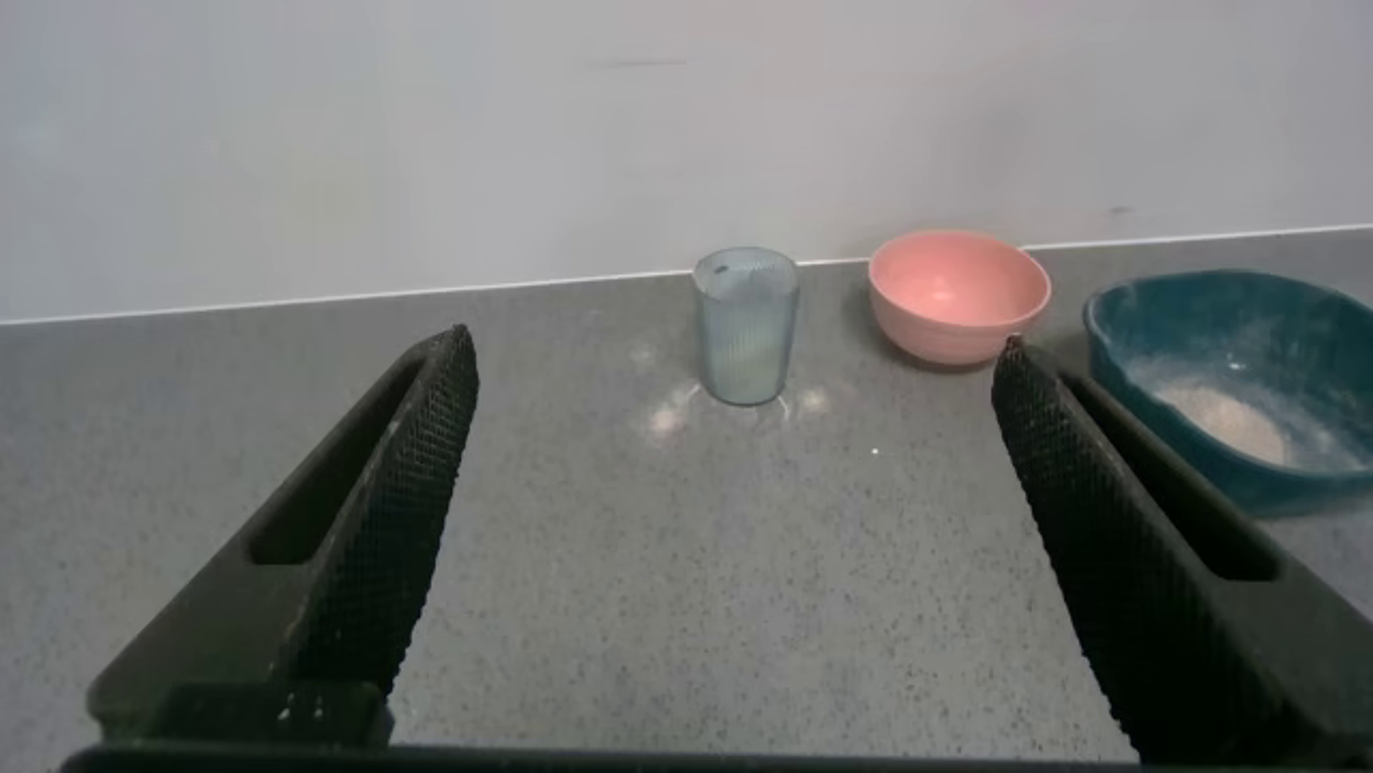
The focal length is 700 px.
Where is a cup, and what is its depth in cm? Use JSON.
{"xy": [745, 325], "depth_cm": 50.5}
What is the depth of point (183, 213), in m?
0.687
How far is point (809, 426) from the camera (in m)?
0.563
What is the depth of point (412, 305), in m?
0.732
